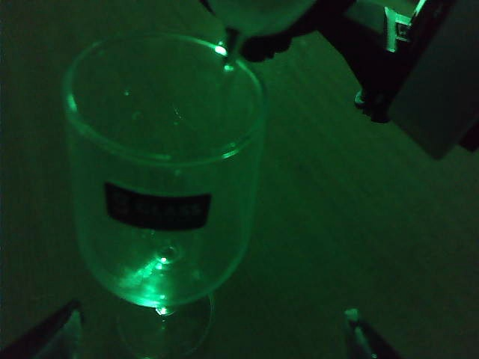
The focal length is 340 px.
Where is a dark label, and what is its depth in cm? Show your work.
Location: (145, 211)
Edges: (106, 203), (207, 214)
Apparent size = sqrt((207 - 106)^2 + (214 - 203)^2) = 102 px
Physical size: about 2.8 cm
Depth = focal length * physical size / apparent size = 340 * 2.8 / 102 = 9.3 cm
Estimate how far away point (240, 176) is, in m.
0.351
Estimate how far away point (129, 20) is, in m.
0.498
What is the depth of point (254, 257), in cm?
31.1
